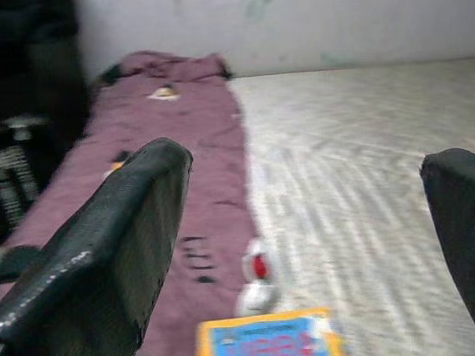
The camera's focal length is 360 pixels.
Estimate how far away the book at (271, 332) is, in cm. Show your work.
Physical size: about 16.6 cm
Edges: (197, 332), (335, 332)
Apparent size = 335 - 197 = 138 px
Depth = focal length * physical size / apparent size = 360 * 16.6 / 138 = 43.3 cm
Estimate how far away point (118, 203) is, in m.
0.064
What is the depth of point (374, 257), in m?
0.550
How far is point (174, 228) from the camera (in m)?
0.090
